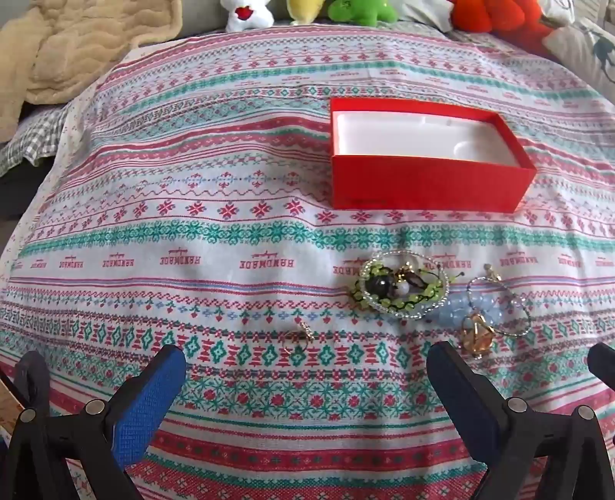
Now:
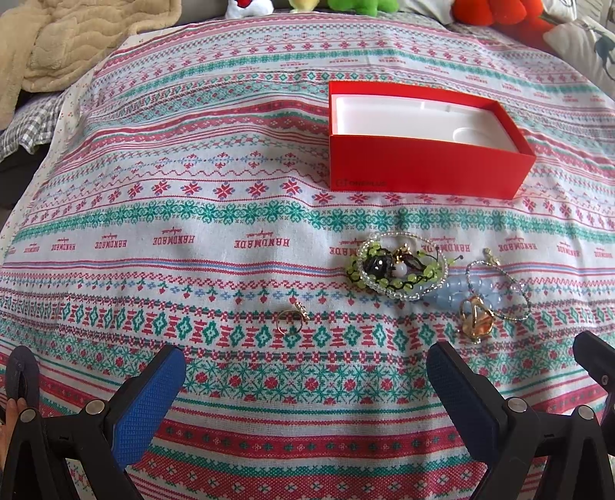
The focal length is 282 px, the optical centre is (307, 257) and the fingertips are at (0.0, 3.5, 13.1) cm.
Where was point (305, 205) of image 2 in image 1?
[309, 225]
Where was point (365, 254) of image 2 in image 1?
[367, 273]
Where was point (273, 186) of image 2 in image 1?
[276, 206]
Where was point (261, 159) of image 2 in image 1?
[265, 178]
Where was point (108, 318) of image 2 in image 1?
[117, 336]
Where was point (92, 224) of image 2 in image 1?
[99, 243]
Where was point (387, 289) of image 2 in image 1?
[389, 309]
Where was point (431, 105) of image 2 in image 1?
[431, 119]
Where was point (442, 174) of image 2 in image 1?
[443, 190]
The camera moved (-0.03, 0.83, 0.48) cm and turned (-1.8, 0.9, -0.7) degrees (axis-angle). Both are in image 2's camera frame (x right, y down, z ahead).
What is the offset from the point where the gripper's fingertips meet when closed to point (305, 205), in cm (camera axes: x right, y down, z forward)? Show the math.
In image 1: (309, 225)
Lens distortion: small
Corrected for the turn = (309, 225) rotated by (1.8, -0.9, 0.7) degrees = (305, 216)
Disparity in y = 216 - 205 = 11 px
Pixels from centre = 216 - 257 = -41 px
Depth = (focal length * move down - pixels from centre * move ahead) / disparity = (282 * 0.83 - (-41) * 0.48) / 11 = (234.06 - (-19.68)) / 11 = 253.74 / 11 = 23.1 cm
Right of the camera = (x - centre x) * depth / focal length = (305 - 307) * 23.1 / 282 = -0.2 cm
Down from the camera = (y - centre y) * depth / focal length = (205 - 257) * 23.1 / 282 = -4.3 cm
From the fingertips = (right, down, depth) - fingertips = (-0.2, -4.3, 23.1) - (0.0, 3.5, 13.1) = (-0.2, -7.8, 10.0) cm
Would the fingertips close on that exact spot? no
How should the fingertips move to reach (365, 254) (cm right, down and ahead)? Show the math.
In image 1: (367, 273)
Lens distortion: small
Corrected for the turn = (367, 273) rotated by (1.8, -0.9, 0.7) degrees = (362, 265)
Disparity in y = 265 - 254 = 11 px
Pixels from centre = 265 - 257 = 8 px
Depth = (focal length * move down - pixels from centre * move ahead) / disparity = (282 * 0.83 - 8 * 0.48) / 11 = (234.06 - 3.84) / 11 = 230.22 / 11 = 20.9 cm
Right of the camera = (x - centre x) * depth / focal length = (365 - 307) * 20.9 / 282 = 4.3 cm
Down from the camera = (y - centre y) * depth / focal length = (254 - 257) * 20.9 / 282 = -0.2 cm
From the fingertips = (right, down, depth) - fingertips = (4.3, -0.2, 20.9) - (0.0, 3.5, 13.1) = (4.3, -3.7, 7.8) cm
Would the fingertips close on that exact spot? no
